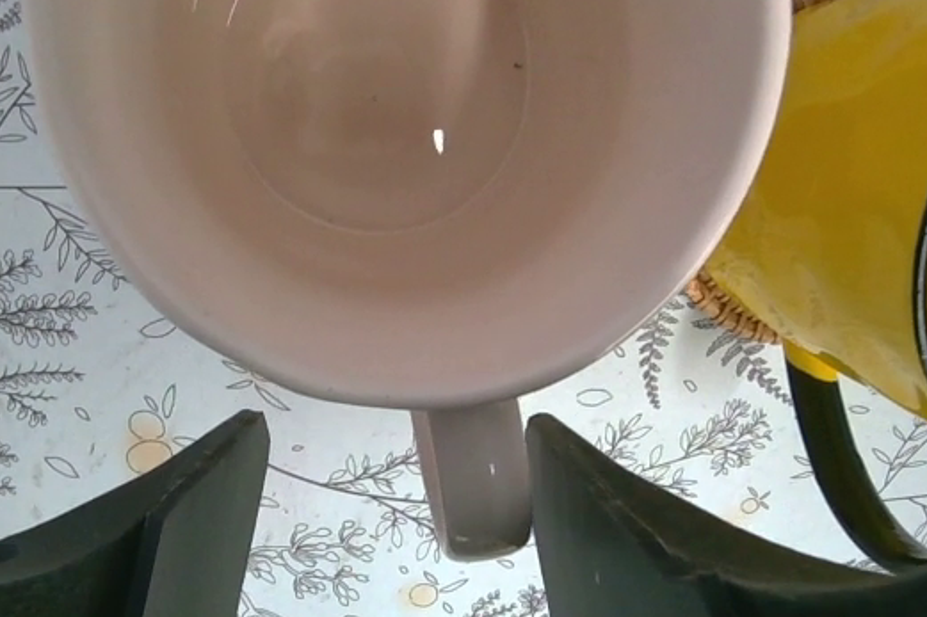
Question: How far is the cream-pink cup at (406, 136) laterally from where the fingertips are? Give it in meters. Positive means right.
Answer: 0.003

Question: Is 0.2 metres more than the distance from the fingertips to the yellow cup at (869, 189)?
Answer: yes

